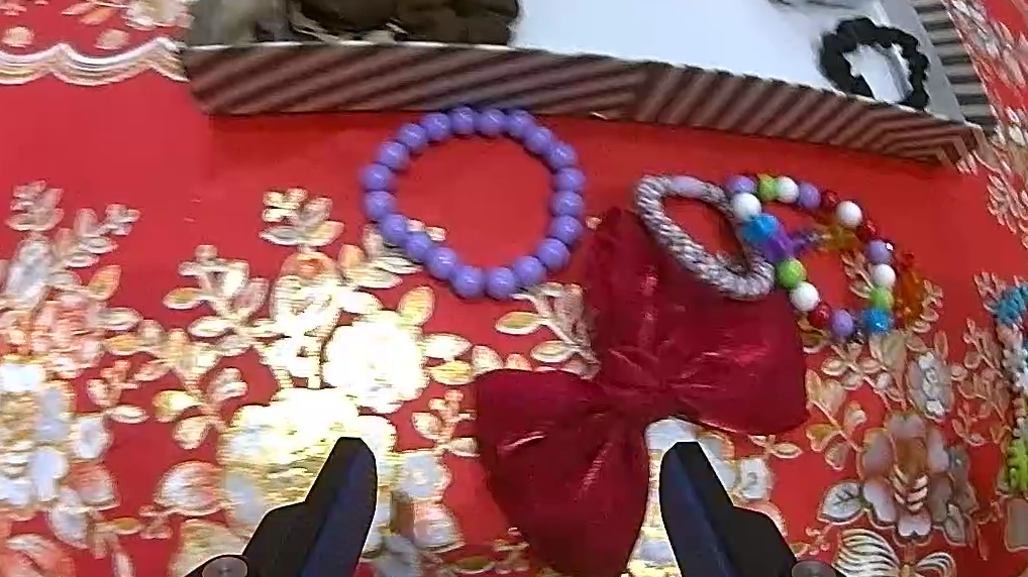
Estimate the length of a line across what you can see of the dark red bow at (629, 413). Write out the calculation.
Actual size ~ 8.8 cm
Edges: (529, 542), (721, 296)
Size in the image = sqrt((721 - 529)**2 + (542 - 296)**2) = 312 px
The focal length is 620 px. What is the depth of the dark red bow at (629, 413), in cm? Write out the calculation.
Distance = focal length * actual size / size in the image = 620 * 8.8 / 312 = 17.5 cm
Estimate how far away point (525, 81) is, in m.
0.187
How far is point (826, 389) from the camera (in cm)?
19.8
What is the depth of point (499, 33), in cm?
20.3
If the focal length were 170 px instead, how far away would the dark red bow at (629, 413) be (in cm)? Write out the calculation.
Distance = focal length * actual size / size in the image = 170 * 8.8 / 312 = 4.8 cm
